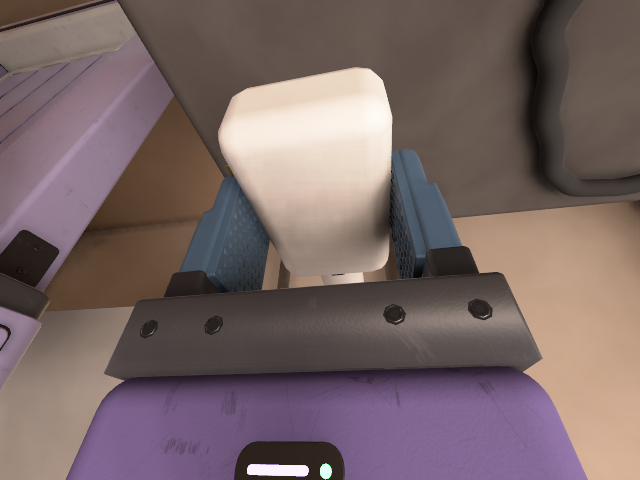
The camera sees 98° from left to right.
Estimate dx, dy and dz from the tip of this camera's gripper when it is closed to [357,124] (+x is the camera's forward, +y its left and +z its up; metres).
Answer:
(-0.046, -0.010, 0.014)

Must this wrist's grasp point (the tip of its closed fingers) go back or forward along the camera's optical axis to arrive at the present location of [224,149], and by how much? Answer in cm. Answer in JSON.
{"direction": "back", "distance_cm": 3.7}

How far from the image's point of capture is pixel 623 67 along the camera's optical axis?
0.519 ft

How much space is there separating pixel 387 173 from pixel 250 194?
0.052 metres

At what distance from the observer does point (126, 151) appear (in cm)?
37.4

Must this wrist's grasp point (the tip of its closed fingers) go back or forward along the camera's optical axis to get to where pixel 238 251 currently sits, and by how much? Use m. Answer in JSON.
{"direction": "back", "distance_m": 0.025}

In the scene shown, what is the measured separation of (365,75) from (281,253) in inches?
3.37

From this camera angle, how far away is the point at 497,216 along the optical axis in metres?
1.085

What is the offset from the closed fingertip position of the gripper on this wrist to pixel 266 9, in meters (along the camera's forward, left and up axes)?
(0.012, 0.028, 0.097)

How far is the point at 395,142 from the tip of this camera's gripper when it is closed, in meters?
0.103

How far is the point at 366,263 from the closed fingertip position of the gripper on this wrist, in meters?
0.043

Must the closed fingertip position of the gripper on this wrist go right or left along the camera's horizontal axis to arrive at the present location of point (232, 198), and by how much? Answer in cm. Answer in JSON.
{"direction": "left", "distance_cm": 3.6}

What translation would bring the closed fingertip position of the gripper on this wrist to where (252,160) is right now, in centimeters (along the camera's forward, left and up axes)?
(-3.7, 2.4, 0.6)

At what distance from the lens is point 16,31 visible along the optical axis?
0.606 m

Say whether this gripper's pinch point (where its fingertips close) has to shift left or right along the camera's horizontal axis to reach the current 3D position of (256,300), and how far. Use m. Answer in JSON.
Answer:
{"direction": "left", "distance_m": 0.017}

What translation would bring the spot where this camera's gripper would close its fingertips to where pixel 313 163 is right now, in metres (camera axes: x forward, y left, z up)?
(-0.036, 0.003, 0.005)

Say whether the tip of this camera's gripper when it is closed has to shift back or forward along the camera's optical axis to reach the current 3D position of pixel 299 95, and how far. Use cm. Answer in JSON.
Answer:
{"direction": "back", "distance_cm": 4.0}

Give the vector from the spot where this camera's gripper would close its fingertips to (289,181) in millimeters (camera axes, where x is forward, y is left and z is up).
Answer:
(-30, 12, 0)

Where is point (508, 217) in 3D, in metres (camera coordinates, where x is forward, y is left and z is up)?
(1.073, -0.728, 0.087)

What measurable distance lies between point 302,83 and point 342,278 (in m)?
0.106
